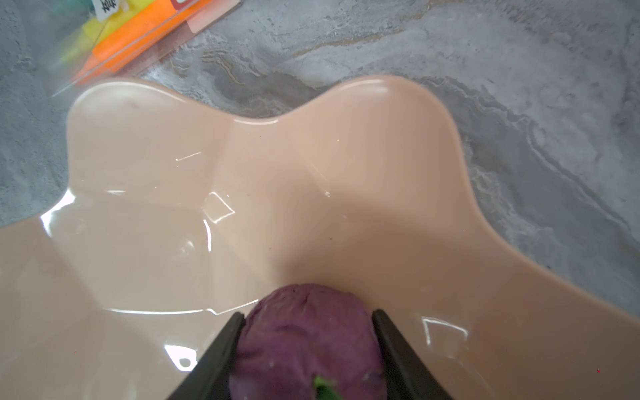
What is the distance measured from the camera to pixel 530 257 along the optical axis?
0.113 metres

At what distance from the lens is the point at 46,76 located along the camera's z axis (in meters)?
0.167

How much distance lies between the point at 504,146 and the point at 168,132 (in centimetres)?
16.3

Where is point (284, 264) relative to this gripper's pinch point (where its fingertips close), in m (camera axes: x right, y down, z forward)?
(-0.009, -0.018, 0.018)

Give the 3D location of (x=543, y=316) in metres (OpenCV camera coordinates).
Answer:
(0.068, 0.032, 0.063)

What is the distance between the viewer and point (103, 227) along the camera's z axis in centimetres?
9.8

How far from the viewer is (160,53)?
15.6 cm

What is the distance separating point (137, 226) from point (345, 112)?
0.335 feet

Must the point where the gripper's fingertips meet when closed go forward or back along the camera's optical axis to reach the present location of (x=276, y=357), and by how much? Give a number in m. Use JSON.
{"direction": "back", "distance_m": 0.024}

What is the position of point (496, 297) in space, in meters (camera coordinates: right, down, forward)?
(0.061, 0.030, 0.071)

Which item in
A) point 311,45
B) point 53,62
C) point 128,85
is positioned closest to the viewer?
point 128,85

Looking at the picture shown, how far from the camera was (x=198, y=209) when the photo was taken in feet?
0.352

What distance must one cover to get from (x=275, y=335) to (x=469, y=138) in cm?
13.4

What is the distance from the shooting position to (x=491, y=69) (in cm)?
12.6

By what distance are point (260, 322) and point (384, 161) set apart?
69mm

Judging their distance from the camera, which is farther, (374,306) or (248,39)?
(248,39)

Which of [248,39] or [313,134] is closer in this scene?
[313,134]

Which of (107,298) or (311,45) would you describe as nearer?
(107,298)

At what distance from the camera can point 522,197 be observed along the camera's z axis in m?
0.116

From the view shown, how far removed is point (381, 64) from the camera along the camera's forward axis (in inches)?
5.31

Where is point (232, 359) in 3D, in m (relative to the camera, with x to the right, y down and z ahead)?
(-0.024, 0.052, 0.075)

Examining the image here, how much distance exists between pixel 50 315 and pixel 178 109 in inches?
4.12

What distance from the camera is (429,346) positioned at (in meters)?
0.091

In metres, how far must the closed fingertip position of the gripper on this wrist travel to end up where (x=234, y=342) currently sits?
0.029

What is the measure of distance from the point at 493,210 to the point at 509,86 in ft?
0.216

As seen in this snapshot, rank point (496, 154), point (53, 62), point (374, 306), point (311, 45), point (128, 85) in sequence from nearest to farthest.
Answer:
point (128, 85)
point (374, 306)
point (496, 154)
point (311, 45)
point (53, 62)

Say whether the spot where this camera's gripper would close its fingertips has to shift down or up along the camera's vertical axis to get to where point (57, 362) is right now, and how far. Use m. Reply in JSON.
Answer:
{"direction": "down", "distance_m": 0.020}
